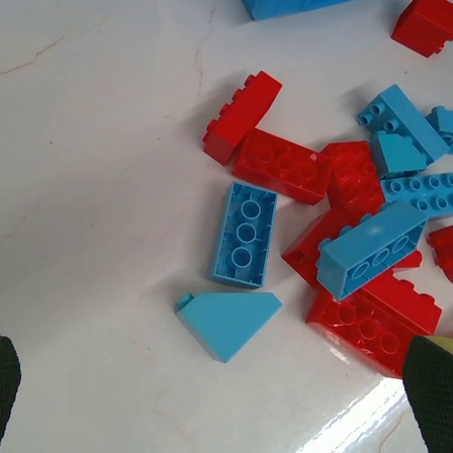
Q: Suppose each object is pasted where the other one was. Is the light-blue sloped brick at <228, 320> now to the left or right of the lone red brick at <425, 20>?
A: right
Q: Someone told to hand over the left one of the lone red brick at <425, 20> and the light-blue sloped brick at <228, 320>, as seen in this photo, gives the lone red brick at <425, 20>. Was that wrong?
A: yes
